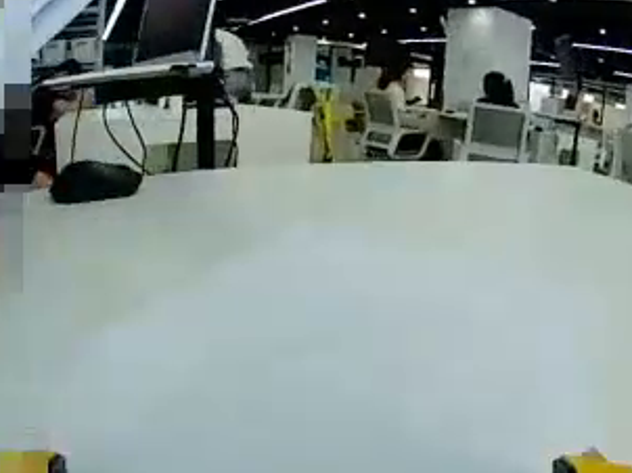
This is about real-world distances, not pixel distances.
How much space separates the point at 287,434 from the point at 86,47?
191.81 inches

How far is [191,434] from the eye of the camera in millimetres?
133

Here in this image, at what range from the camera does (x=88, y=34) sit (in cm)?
384.9

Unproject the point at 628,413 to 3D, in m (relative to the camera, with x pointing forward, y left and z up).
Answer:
(0.141, -0.134, -0.072)

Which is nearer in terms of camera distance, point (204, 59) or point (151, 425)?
point (151, 425)

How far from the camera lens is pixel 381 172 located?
1.961 feet

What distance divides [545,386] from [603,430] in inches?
1.38

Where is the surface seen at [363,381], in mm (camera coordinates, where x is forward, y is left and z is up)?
(167, -19, -57)

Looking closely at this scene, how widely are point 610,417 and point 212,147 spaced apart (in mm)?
796

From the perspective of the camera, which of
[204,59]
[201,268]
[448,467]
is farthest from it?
[204,59]

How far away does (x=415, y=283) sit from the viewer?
259mm

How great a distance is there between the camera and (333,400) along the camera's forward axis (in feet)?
0.51

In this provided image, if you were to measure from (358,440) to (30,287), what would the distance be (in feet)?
0.69

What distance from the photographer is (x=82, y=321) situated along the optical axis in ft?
0.64

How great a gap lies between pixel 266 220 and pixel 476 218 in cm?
20.1

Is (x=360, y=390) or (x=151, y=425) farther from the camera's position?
(x=360, y=390)

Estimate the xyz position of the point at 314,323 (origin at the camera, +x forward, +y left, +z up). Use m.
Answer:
(0.210, 0.000, -0.042)

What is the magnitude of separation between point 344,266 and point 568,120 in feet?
11.30

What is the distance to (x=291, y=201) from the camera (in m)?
0.43

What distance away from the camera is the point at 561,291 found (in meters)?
0.26

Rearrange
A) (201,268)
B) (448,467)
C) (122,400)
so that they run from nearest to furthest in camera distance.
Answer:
1. (448,467)
2. (122,400)
3. (201,268)

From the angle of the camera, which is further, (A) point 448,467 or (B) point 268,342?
(B) point 268,342

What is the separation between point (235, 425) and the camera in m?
0.14
